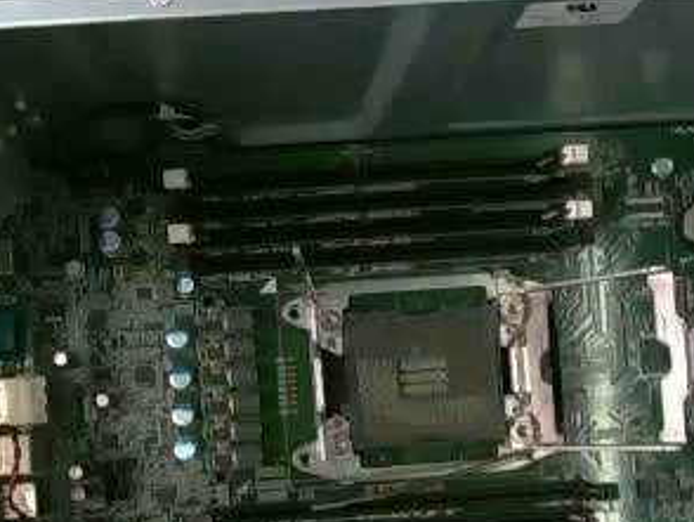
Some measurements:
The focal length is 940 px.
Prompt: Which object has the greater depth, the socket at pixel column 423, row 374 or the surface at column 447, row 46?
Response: The socket at pixel column 423, row 374

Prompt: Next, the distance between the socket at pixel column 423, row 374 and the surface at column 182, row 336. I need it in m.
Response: Approx. 0.092 meters

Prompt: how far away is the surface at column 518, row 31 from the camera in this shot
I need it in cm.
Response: Approx. 27.6 centimeters

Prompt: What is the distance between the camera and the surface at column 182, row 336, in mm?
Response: Approx. 343 millimeters

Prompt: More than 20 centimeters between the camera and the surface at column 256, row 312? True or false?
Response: True

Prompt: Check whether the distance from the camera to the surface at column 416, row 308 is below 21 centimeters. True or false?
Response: False

